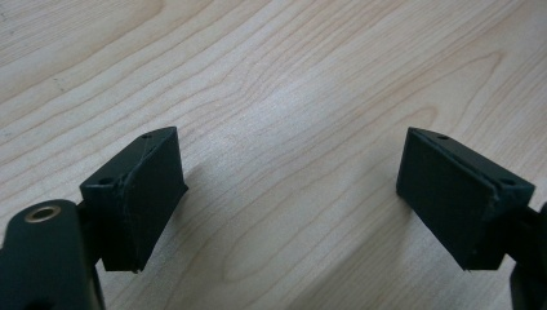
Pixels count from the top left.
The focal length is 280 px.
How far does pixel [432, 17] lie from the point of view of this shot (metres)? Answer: That's 0.142 metres.
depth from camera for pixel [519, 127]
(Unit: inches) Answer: The camera is 4.6 inches from pixel [519, 127].
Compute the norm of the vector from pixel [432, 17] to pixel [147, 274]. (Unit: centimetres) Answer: Roughly 17.4 centimetres.
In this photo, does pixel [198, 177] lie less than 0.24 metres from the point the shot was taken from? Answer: yep
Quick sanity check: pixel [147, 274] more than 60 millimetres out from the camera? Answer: yep
